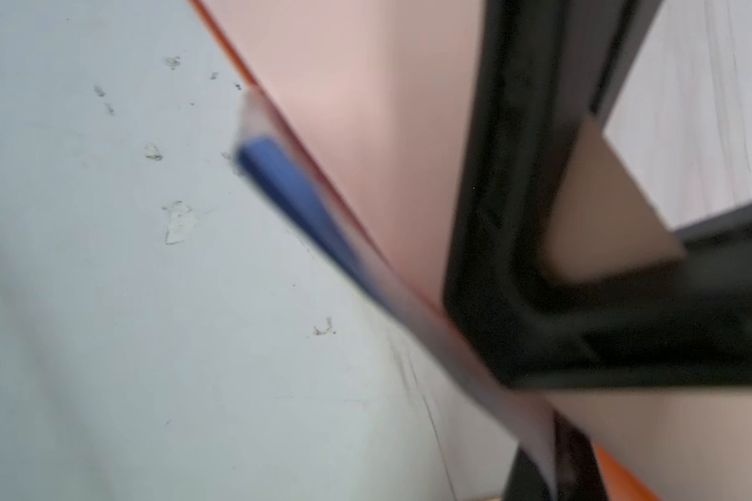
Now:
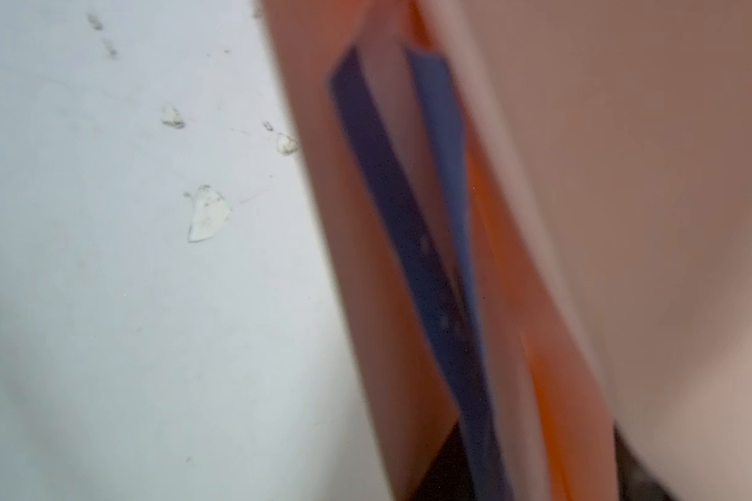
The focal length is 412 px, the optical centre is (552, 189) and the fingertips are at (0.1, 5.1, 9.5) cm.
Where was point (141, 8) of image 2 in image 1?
[131, 79]
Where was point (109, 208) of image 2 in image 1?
[107, 219]
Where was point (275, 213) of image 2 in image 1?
[233, 220]
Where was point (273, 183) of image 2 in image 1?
[231, 197]
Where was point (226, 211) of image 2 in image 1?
[194, 220]
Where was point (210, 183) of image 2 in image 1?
[181, 199]
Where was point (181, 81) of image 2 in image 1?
[159, 127]
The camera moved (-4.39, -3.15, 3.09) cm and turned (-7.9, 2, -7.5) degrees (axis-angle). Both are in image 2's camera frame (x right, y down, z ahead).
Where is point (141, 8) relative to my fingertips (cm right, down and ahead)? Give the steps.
In image 1: (131, 79)
Lens distortion: small
Corrected for the turn = (131, 79) rotated by (7.9, -2, 7.5) degrees = (98, -52)
Shift in y = -52 - 8 = -60 px
Pixels from centre = -52 - 189 = -241 px
Depth = (focal length * move down - pixels from centre * move ahead) / shift = (412 * (-3.15) - (-241) * 3.09) / (-60) = (-1297.8 - (-744.69)) / (-60) = -553.11 / (-60) = 9.2 cm
Right of the camera ≈ -9.2 cm
Down from the camera ≈ -3.8 cm
Offset = (right, down, depth) - fingertips = (-9.2, -3.8, 9.2) - (0.1, 5.1, 9.5) = (-9.3, -8.9, -0.3) cm
Is that point where the fingertips would close? no
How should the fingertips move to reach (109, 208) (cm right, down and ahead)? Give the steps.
In image 1: (107, 219)
Lens distortion: small
Corrected for the turn = (107, 219) rotated by (7.9, -2, 7.5) degrees = (74, 100)
Shift in y = 100 - 208 = -108 px
Pixels from centre = 100 - 189 = -89 px
Depth = (focal length * move down - pixels from centre * move ahead) / shift = (412 * (-3.15) - (-89) * 3.09) / (-108) = (-1297.8 - (-275.01)) / (-108) = -1022.79 / (-108) = 9.5 cm
Right of the camera = (x - centre x) * depth / focal length = (109 - 552) * 9.5 / 412 = -10.2 cm
Down from the camera = (y - centre y) * depth / focal length = (208 - 189) * 9.5 / 412 = 0.4 cm
Offset = (right, down, depth) - fingertips = (-10.2, 0.4, 9.5) - (0.1, 5.1, 9.5) = (-10.3, -4.7, 0.0) cm
Is that point where the fingertips would close? no
